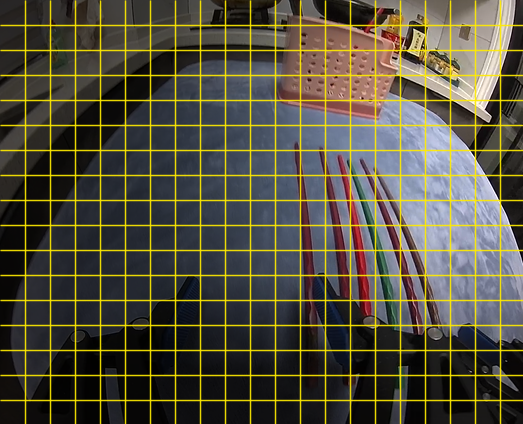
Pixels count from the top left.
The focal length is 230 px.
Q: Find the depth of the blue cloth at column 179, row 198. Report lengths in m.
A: 0.197
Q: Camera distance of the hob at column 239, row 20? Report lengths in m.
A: 0.673
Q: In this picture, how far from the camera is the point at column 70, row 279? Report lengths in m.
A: 0.137
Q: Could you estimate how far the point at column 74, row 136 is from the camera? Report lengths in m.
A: 0.282
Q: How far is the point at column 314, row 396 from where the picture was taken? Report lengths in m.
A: 0.111
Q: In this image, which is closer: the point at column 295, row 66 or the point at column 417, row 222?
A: point at column 417, row 222
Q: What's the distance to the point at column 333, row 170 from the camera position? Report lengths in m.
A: 0.241
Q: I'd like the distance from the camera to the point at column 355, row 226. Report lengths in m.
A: 0.194
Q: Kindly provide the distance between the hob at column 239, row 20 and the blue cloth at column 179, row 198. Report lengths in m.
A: 0.886
